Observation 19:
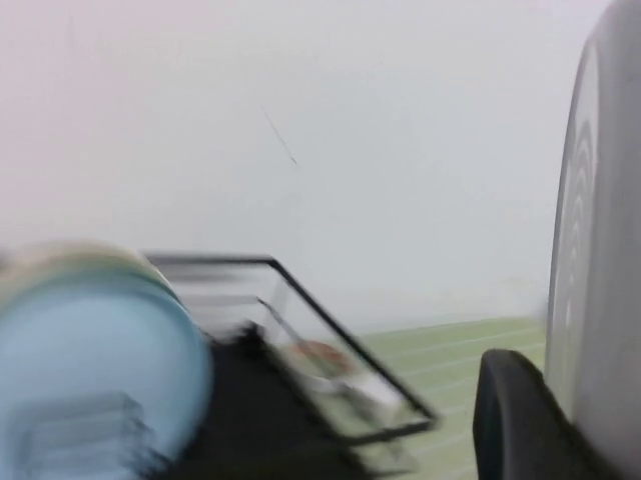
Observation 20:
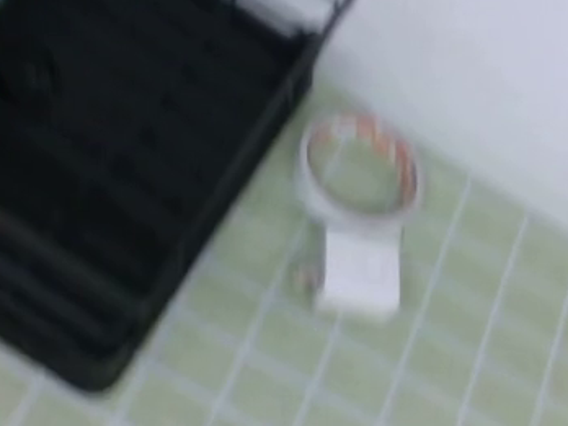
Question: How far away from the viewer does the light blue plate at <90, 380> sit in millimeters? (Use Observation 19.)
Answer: Estimated at 480 millimetres.

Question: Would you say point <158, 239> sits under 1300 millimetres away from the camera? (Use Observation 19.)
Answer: Yes

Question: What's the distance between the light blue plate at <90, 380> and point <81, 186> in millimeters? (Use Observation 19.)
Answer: About 207 millimetres apart.

